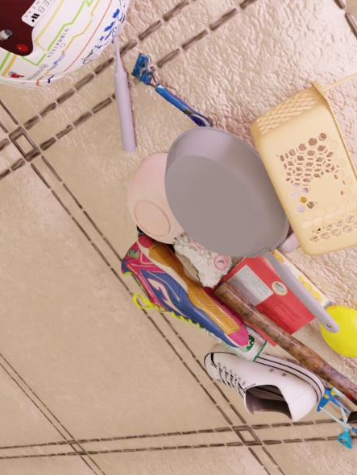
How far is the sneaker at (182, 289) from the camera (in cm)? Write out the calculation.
Edges: (137, 236), (246, 346)
True span across the line of sight ≈ 24.8 cm
Apparent span = √((246 - 137)² + (346 - 236)²) = 155 px
Focal length ≈ 740 px
Depth = focal length × true span / apparent span = 740 × 24.8 / 155 = 118.4 cm
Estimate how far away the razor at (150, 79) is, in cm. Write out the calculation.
Edges: (138, 55), (208, 127)
True span across the line of sight ≈ 14.0 cm
Apparent span = √((208 - 138)² + (127 - 55)²) = 100 px
Depth = focal length × true span / apparent span = 740 × 14.0 / 100 = 103.6 cm
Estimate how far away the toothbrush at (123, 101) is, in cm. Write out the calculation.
Edges: (115, 36), (130, 152)
True span across the line of sight ≈ 17.1 cm
Apparent span = √((130 - 115)² + (152 - 36)²) = 117 px
Depth = focal length × true span / apparent span = 740 × 17.1 / 117 = 108.2 cm
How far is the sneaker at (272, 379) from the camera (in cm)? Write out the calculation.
Edges: (204, 367), (325, 390)
True span across the line of sight ≈ 21.6 cm
Apparent span = √((325 - 204)² + (390 - 367)²) = 123 px
Depth = focal length × true span / apparent span = 740 × 21.6 / 123 = 130.0 cm
